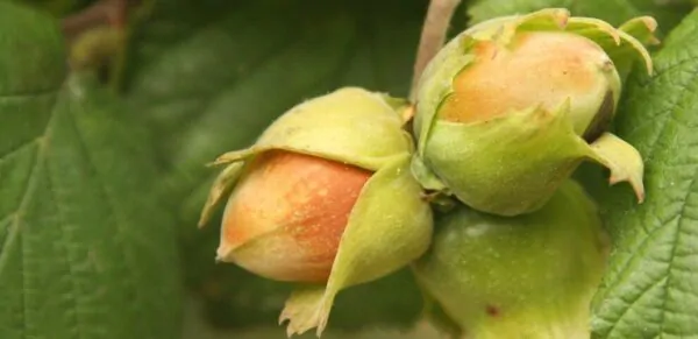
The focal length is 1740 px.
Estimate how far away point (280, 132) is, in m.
0.177
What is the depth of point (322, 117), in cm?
17.7
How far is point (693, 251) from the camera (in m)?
0.172
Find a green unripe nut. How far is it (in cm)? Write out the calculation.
Location: (526, 107)
Opposite edges: (412, 170), (652, 40)
Apparent span = √((652 - 412)² + (170 - 40)²) = 273 px
True span ≈ 2.6 cm
Depth = focal length · true span / apparent span = 1740 · 2.6 / 273 = 16.6 cm
